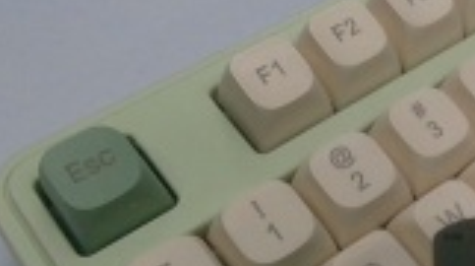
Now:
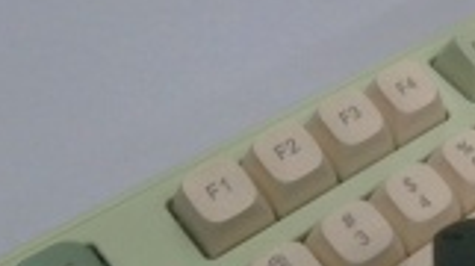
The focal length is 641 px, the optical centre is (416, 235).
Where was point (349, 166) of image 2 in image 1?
[416, 52]
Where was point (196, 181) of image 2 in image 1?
[245, 64]
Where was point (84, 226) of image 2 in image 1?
[118, 113]
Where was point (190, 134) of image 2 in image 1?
[228, 30]
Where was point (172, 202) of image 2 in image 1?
[217, 89]
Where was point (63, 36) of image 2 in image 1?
out of view
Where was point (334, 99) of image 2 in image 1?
out of view
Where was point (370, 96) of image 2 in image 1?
out of view
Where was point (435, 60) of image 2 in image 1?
out of view
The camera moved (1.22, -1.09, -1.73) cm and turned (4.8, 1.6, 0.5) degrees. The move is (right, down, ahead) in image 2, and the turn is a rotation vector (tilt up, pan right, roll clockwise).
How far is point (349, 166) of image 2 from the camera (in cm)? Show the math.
Match in image 1: (416, 52)
Lens distortion: small
With the camera's turn undone = (416, 52) rotated by (-4.8, -1.6, -0.5) degrees = (397, 109)
Shift in y = 109 - 166 = -57 px
Pixels from centre = 109 - 235 = -126 px
Depth = (focal length * move down - pixels from centre * move ahead) / shift = (641 * (-1.09) - (-126) * (-1.73)) / (-57) = (-698.69 - 217.98) / (-57) = -916.67 / (-57) = 16.1 cm
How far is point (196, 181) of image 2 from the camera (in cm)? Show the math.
Match in image 1: (245, 64)
Lens distortion: small
With the camera's turn undone = (245, 64) rotated by (-4.8, -1.6, -0.5) degrees = (228, 121)
Shift in y = 121 - 181 = -60 px
Pixels from centre = 121 - 235 = -114 px
Depth = (focal length * move down - pixels from centre * move ahead) / shift = (641 * (-1.09) - (-114) * (-1.73)) / (-60) = (-698.69 - 197.22) / (-60) = -895.91 / (-60) = 14.9 cm
